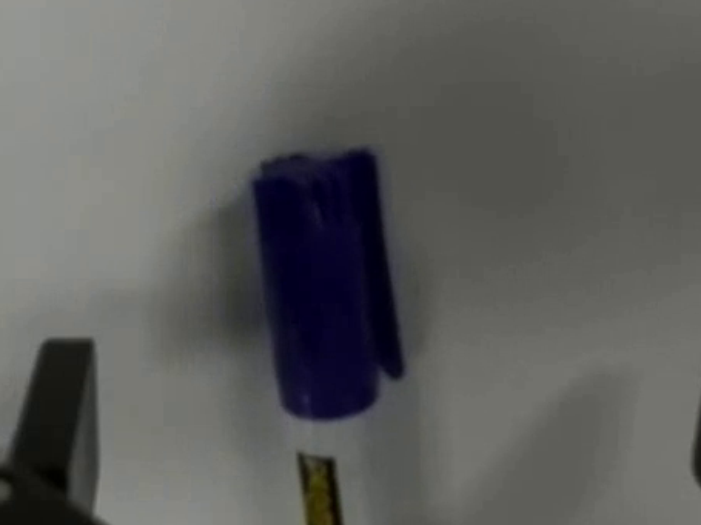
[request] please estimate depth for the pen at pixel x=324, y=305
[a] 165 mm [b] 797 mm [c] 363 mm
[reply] [a]
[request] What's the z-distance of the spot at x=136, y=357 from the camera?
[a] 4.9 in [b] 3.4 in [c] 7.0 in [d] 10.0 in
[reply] [c]
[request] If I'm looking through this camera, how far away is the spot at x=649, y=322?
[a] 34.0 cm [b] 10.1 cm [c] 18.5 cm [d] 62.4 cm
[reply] [c]
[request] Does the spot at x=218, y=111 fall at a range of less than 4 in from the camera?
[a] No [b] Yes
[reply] [a]
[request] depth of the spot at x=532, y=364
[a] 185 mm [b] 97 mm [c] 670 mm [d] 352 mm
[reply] [a]
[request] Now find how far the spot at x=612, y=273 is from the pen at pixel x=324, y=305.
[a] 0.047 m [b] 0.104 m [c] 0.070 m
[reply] [a]
